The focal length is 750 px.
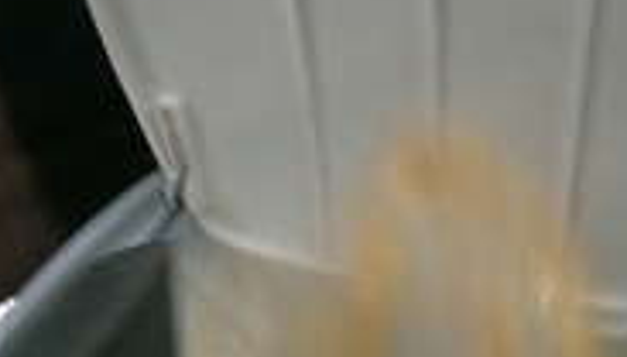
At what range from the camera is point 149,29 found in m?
0.190

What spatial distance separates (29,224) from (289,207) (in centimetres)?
108.6

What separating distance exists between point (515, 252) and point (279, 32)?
0.268 ft

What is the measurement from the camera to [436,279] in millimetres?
202

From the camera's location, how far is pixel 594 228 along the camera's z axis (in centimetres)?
18.0

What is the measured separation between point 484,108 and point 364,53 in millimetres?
31

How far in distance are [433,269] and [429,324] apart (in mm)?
19

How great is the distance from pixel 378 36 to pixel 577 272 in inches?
3.13

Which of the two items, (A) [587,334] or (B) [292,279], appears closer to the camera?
(A) [587,334]

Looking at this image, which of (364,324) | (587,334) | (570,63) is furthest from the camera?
(364,324)

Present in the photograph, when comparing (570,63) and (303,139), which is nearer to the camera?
(570,63)

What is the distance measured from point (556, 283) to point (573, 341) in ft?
0.062

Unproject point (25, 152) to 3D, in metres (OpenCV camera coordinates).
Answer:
(-0.431, -0.036, 1.152)

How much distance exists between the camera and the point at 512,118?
17.2 centimetres

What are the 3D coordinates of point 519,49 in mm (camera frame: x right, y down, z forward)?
(45, -28, 162)

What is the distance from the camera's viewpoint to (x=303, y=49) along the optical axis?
18.1cm

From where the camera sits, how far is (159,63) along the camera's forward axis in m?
0.196

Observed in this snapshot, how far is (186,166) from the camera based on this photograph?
21.3 cm

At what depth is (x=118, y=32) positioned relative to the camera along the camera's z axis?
0.636ft

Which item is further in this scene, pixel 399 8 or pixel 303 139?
pixel 303 139

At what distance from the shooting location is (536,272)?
0.193m

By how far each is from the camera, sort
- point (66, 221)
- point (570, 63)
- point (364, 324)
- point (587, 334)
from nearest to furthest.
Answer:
point (570, 63) → point (587, 334) → point (364, 324) → point (66, 221)

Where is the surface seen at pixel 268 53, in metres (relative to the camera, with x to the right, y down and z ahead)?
(-0.010, -0.030, 0.185)
